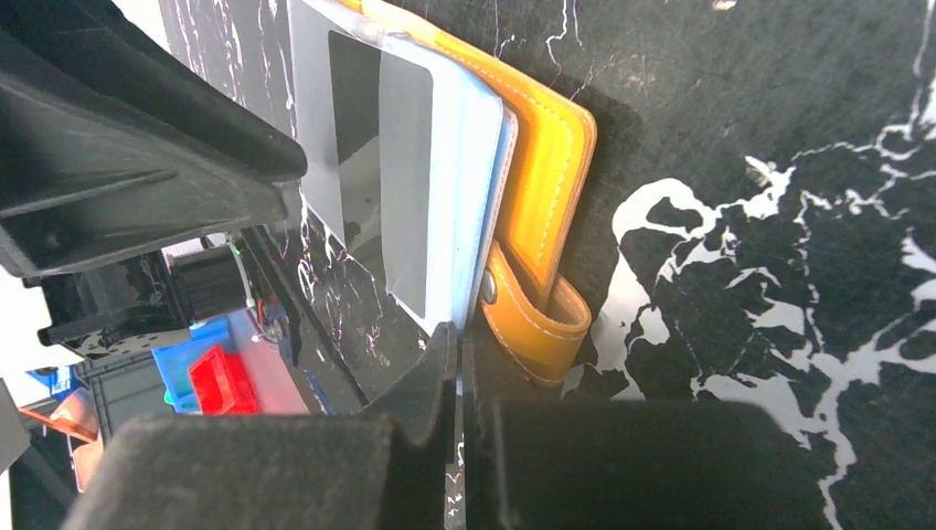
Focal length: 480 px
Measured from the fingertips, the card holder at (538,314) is 4.7cm away.
